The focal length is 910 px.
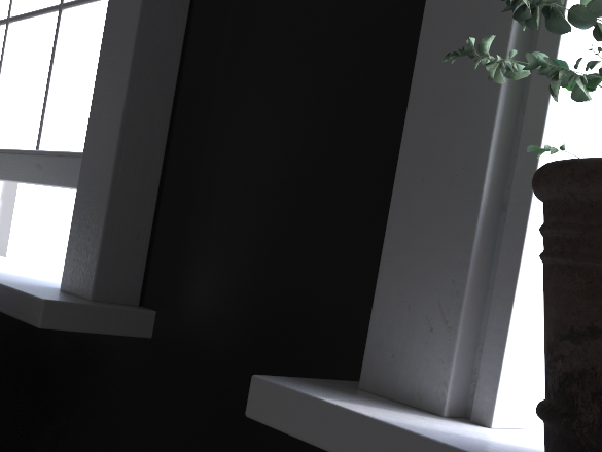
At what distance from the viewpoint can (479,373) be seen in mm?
1308

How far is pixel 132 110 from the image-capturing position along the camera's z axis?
2189 millimetres

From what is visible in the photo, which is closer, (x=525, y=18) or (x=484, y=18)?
(x=525, y=18)

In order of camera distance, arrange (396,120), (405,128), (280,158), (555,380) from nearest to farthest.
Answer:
1. (555,380)
2. (405,128)
3. (396,120)
4. (280,158)

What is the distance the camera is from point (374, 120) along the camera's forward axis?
5.62 feet

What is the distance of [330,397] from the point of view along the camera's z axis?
1.30 meters

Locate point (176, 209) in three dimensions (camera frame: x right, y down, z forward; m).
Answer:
(-0.30, -0.04, 2.19)

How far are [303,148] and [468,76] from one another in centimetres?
55

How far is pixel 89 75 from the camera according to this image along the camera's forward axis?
8.50ft

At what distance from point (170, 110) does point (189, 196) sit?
25 cm

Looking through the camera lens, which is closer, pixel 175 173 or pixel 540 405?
pixel 540 405

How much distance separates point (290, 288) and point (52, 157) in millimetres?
1123

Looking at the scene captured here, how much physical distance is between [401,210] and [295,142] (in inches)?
19.7

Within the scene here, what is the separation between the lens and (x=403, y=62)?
1.68 m

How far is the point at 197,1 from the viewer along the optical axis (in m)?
2.26

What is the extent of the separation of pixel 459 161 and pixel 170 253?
3.28 ft

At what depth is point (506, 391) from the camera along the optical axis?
1293 millimetres

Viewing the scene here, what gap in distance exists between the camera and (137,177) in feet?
7.25

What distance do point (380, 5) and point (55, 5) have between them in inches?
57.0

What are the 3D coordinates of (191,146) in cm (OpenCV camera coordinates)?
(-26, -19, 218)

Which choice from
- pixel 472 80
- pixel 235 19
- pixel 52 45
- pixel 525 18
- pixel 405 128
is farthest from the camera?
pixel 52 45

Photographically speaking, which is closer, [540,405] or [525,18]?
[525,18]

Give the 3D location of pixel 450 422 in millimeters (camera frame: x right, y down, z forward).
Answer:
(206, 272, 1268)
